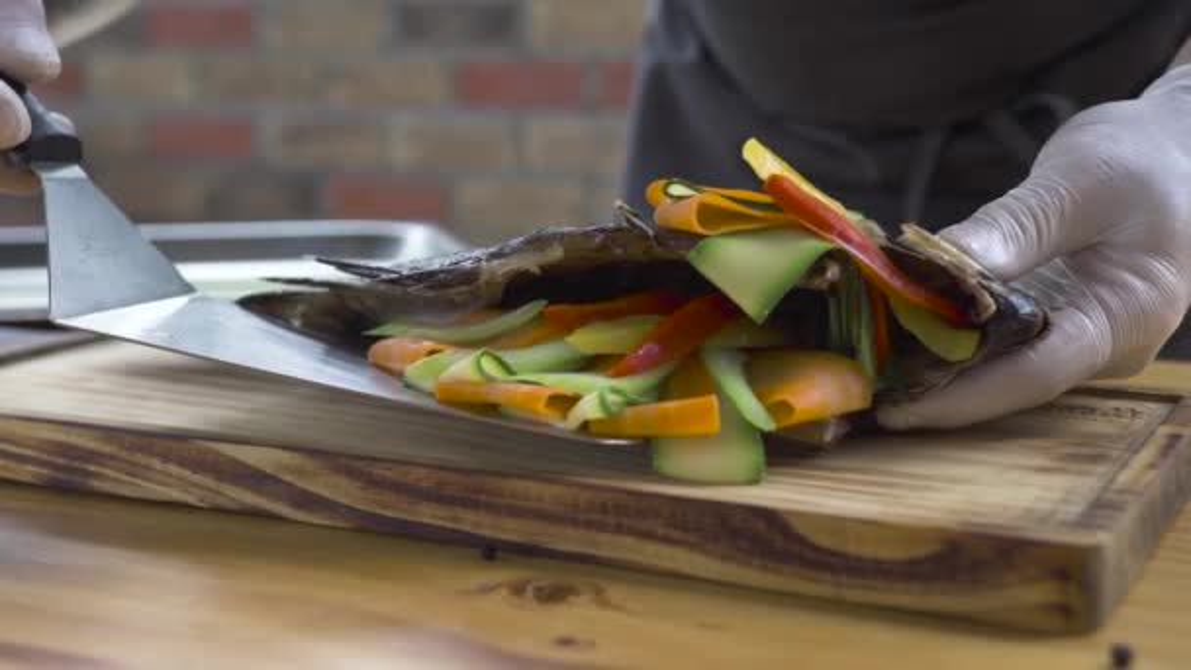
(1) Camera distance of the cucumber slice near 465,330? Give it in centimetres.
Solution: 84.9 centimetres, roughly.
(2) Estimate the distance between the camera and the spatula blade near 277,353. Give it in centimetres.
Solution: 84.2 centimetres or so.
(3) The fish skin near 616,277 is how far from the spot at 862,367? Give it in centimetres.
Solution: They're about 10.7 centimetres apart.
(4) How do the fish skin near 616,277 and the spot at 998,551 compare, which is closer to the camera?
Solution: That would be the spot at 998,551.
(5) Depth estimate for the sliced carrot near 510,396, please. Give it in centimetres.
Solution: 77.0 centimetres.
